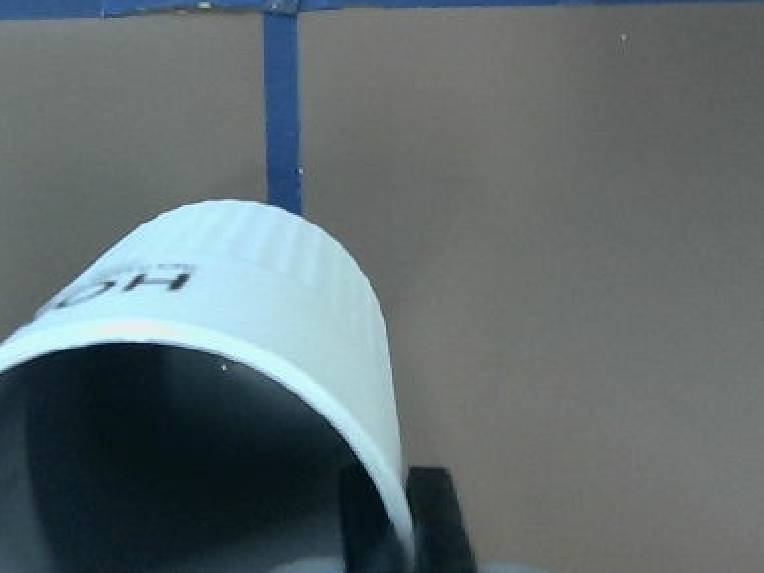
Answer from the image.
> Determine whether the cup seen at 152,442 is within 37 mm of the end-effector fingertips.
Nope.
